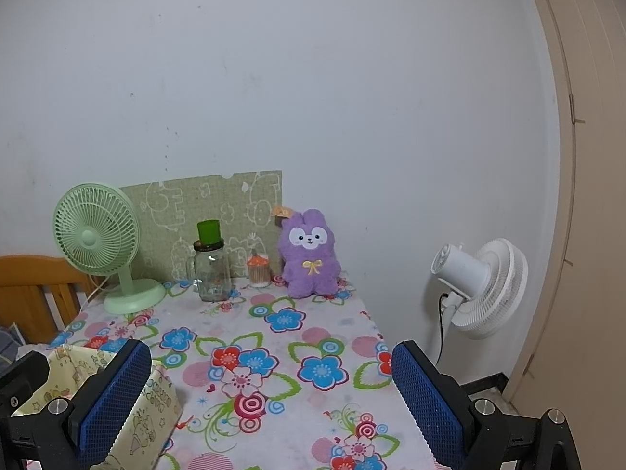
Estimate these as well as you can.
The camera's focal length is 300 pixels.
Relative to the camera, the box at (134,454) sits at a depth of 0.246 m.
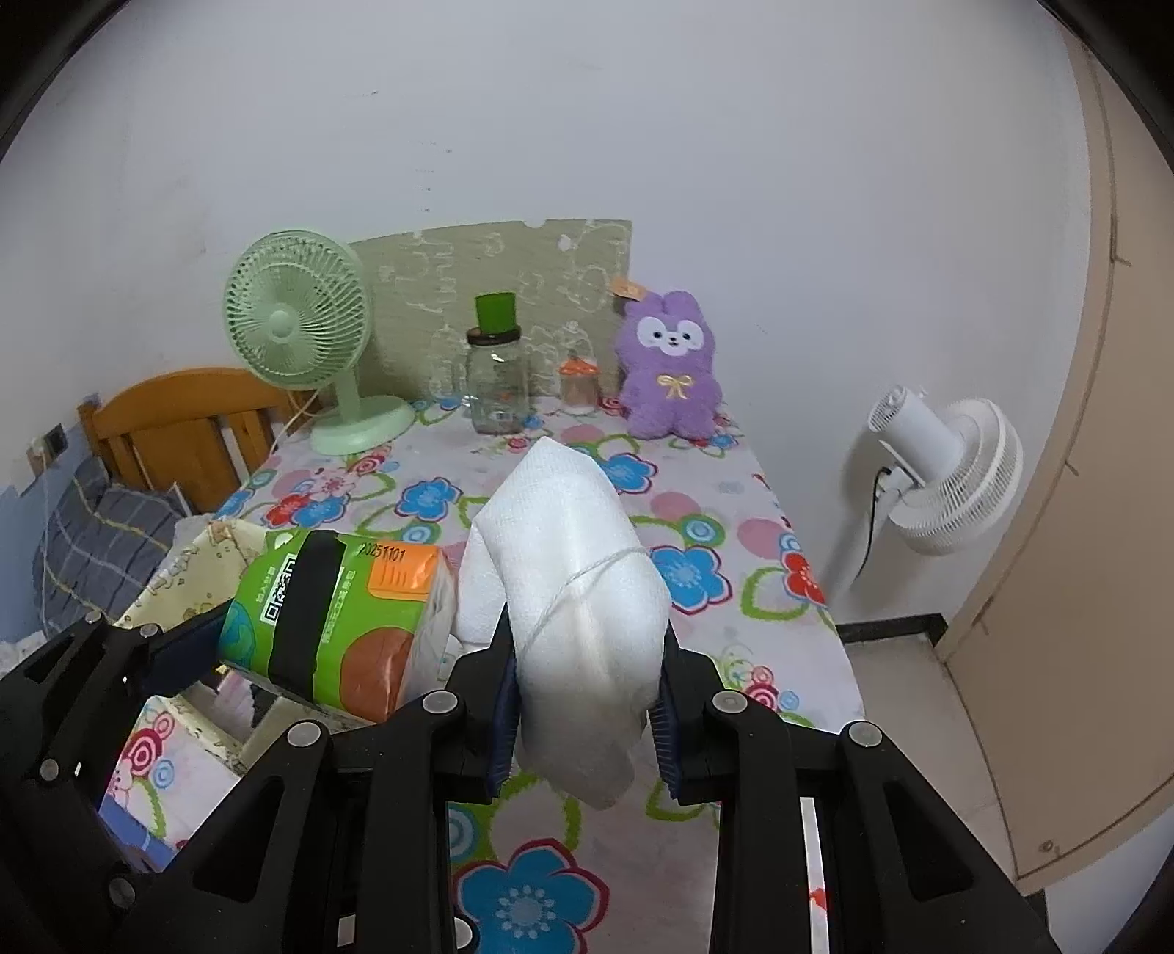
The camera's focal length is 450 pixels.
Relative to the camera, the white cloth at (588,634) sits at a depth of 0.096 m.
